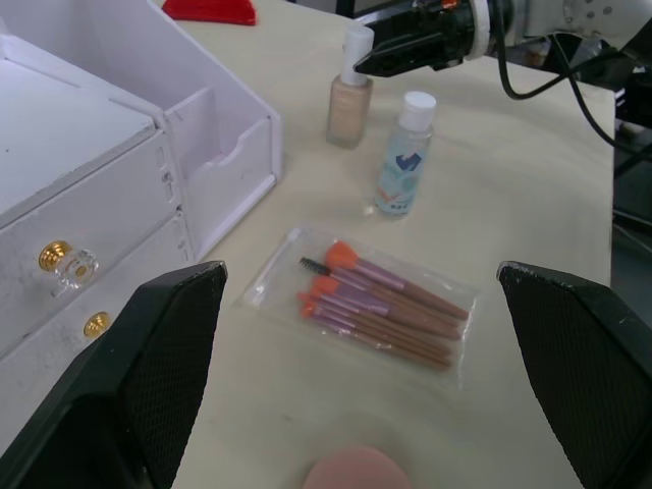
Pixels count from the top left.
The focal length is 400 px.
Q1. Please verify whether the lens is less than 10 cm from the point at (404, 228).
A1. no

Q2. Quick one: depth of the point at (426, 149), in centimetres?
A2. 29.7 cm.

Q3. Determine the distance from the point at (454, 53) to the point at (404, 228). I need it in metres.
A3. 0.154 m or so.

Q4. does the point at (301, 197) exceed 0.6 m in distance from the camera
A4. no

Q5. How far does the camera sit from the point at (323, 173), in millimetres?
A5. About 374 mm from the camera.

